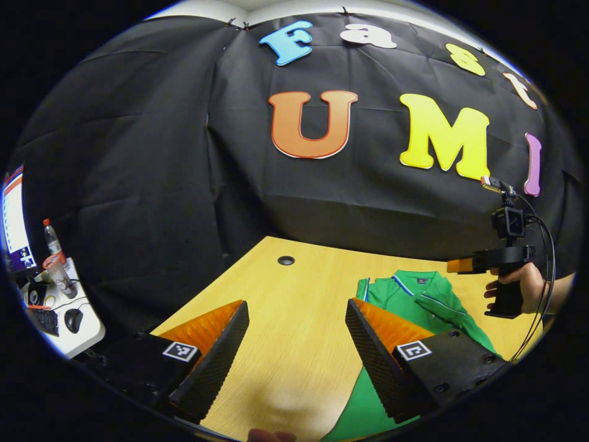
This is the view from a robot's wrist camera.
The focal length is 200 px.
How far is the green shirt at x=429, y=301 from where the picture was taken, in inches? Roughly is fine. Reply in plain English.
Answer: The camera sees the green shirt at x=429, y=301 at a depth of 14 in.
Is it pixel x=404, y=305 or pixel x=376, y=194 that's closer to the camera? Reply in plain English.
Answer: Between pixel x=404, y=305 and pixel x=376, y=194, the one that comes first in depth is pixel x=404, y=305.
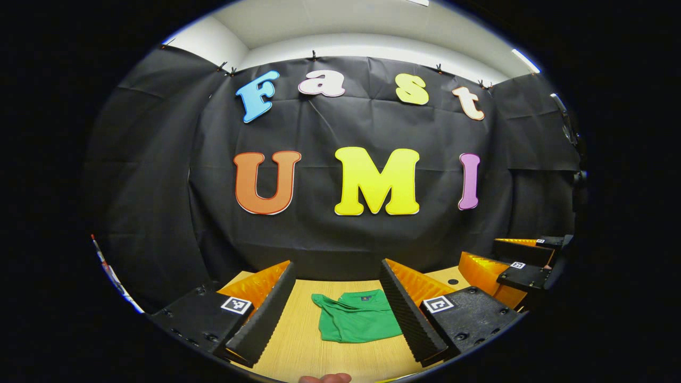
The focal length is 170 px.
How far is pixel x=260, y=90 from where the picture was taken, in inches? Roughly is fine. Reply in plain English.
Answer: The camera sees pixel x=260, y=90 at a depth of 25 in.
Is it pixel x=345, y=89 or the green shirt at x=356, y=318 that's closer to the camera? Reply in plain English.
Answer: Between pixel x=345, y=89 and the green shirt at x=356, y=318, the one that comes first in depth is the green shirt at x=356, y=318.
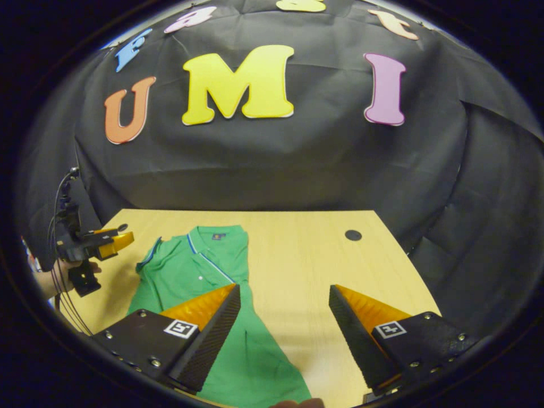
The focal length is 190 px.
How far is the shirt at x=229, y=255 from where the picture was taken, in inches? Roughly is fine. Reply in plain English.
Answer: The camera sees the shirt at x=229, y=255 at a depth of 17 in.
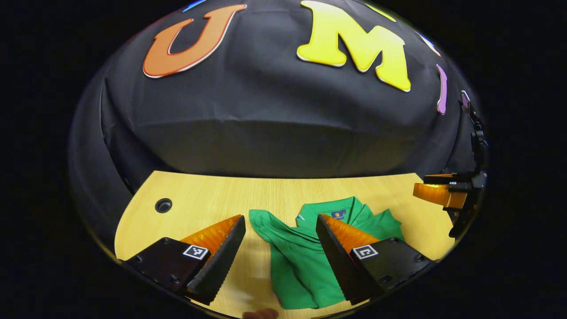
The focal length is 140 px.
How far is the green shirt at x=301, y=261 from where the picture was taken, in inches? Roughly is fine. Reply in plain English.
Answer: The camera sees the green shirt at x=301, y=261 at a depth of 7 in.
